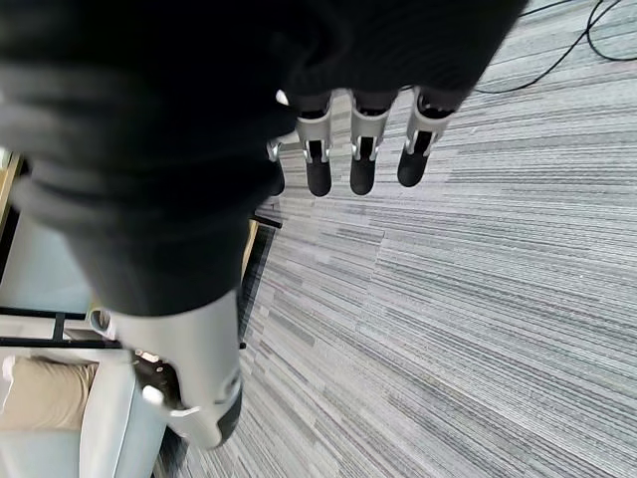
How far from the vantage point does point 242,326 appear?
1.372 metres

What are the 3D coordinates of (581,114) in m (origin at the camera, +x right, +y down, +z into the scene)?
(0.514, -0.264, 0.580)

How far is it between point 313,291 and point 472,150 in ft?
1.996

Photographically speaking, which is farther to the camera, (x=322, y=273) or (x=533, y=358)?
(x=322, y=273)

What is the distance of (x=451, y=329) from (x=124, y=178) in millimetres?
738

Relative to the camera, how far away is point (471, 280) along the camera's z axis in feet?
2.195

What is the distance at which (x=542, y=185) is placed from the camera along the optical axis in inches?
23.91

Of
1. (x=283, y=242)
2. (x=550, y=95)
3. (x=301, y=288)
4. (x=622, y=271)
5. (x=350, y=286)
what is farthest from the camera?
(x=283, y=242)

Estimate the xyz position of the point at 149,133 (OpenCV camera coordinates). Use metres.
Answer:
(-0.020, -0.016, 0.041)

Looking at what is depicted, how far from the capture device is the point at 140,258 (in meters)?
0.048

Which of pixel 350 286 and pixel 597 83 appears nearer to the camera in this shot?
pixel 597 83

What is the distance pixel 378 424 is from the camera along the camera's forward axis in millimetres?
759

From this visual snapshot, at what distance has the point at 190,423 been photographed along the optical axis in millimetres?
66

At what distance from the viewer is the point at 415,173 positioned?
6.66 inches

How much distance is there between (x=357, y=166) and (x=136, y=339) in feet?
0.477

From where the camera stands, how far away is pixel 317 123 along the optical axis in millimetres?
131

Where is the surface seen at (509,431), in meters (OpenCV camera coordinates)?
(0.360, 0.311, 0.557)

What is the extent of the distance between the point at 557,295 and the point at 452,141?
0.424 meters

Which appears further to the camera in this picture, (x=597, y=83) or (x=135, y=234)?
(x=597, y=83)

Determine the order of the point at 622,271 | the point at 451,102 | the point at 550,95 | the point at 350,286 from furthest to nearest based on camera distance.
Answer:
the point at 350,286, the point at 550,95, the point at 622,271, the point at 451,102

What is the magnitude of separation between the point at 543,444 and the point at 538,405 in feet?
0.194

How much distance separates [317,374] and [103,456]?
3.223 ft

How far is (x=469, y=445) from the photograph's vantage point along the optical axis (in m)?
0.600
